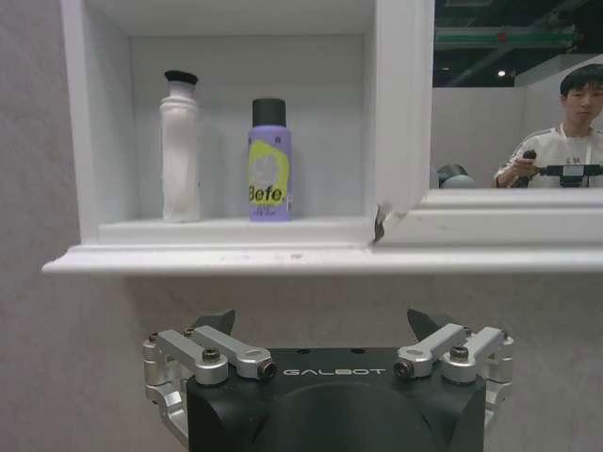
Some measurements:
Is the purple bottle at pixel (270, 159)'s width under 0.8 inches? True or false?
False.
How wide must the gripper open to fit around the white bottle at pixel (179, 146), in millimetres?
35 millimetres.
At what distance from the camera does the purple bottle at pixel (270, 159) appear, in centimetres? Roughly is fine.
36 centimetres.
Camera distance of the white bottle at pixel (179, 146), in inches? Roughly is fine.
14 inches.
